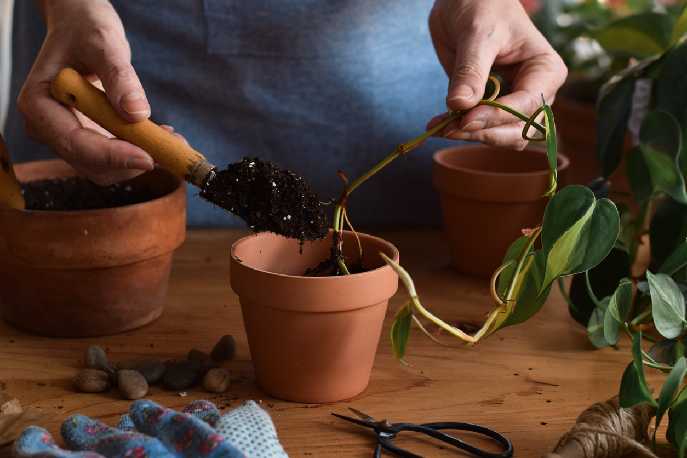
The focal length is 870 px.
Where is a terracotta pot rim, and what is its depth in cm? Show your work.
Pixel: (103, 210)
Opposite edges: (0, 211), (185, 191)
Span in the image = √((185 - 0)² + (211 - 191)²) = 186 px
True span ≈ 12.4 cm
Distance = focal length · true span / span in the image = 870 · 12.4 / 186 = 58.0 cm
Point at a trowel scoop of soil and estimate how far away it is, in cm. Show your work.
Pixel: (217, 188)
Opposite edges: (50, 85), (326, 232)
Span in the image = √((326 - 50)² + (232 - 85)²) = 313 px
True span ≈ 19.3 cm
Distance = focal length · true span / span in the image = 870 · 19.3 / 313 = 53.6 cm
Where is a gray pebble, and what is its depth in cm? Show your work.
Pixel: (137, 362)
Opposite edges: (116, 365), (159, 358)
Span in the image = √((159 - 116)² + (365 - 358)²) = 44 px
True span ≈ 2.8 cm
Distance = focal length · true span / span in the image = 870 · 2.8 / 44 = 55.4 cm
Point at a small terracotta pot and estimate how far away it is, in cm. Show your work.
Pixel: (310, 315)
Opposite edges: (283, 237), (339, 400)
Span in the image = √((339 - 283)² + (400 - 237)²) = 172 px
True span ≈ 10.4 cm
Distance = focal length · true span / span in the image = 870 · 10.4 / 172 = 52.6 cm
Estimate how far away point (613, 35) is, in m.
0.824
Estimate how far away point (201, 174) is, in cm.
54.4
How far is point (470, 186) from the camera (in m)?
0.700
